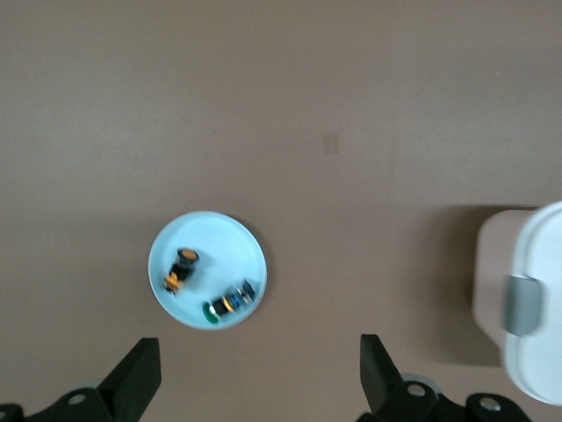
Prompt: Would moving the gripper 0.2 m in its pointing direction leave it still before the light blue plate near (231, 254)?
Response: Yes

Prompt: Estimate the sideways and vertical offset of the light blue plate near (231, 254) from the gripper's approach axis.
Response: Left by 0.073 m, down by 0.033 m

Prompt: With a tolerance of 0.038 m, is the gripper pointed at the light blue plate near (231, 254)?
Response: No

